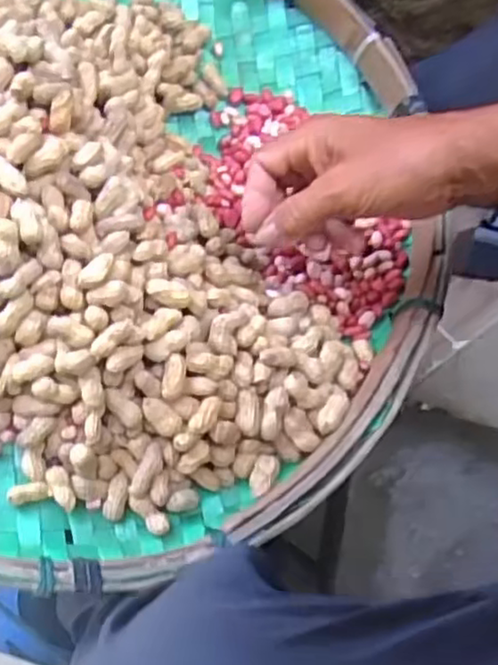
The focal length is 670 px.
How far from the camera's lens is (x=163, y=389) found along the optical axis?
43.6cm

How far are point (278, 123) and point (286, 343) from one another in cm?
20.6

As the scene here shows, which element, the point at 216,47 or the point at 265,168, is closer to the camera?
the point at 265,168

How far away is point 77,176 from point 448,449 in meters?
0.490

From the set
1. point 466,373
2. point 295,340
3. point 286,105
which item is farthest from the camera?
point 466,373

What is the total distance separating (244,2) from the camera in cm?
61.4

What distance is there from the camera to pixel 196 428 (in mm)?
439

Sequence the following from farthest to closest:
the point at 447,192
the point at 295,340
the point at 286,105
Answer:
1. the point at 286,105
2. the point at 295,340
3. the point at 447,192

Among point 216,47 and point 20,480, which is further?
point 216,47

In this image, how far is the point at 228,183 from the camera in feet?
1.865

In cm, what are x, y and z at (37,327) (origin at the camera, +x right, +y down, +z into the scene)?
(-14.0, -0.3, 42.6)

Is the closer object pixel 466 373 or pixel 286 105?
pixel 286 105

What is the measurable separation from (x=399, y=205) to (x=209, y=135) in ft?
0.736

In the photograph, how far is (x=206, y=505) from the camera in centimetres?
45.4

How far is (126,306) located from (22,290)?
68mm

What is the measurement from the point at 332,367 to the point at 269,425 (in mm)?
66

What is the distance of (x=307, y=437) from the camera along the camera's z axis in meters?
0.470

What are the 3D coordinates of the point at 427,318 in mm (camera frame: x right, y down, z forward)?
(121, -9, 507)

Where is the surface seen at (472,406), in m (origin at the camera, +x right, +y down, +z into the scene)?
(0.263, 0.092, 0.879)

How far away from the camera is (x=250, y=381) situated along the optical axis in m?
0.462

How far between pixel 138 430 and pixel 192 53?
0.347 meters

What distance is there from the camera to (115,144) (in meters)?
0.481

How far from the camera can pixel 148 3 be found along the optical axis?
0.586 meters
